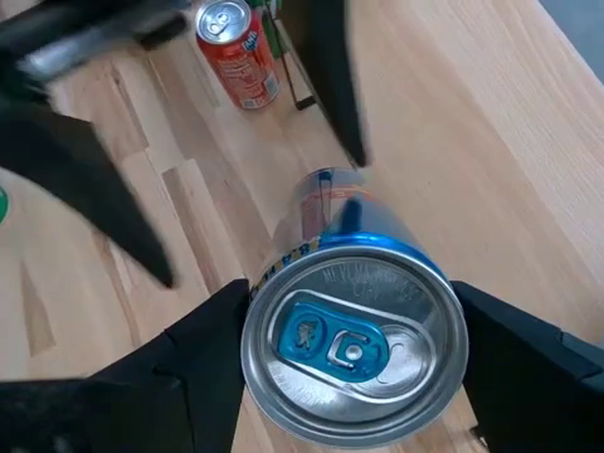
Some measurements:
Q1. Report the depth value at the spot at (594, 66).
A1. ~131 cm.

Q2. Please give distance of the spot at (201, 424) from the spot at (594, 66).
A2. ~169 cm.

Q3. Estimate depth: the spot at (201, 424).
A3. ~7 cm.

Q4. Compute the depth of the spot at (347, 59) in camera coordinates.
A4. ~14 cm.

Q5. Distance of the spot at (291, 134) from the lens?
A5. ~49 cm.

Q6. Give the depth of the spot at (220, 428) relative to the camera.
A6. ~8 cm.

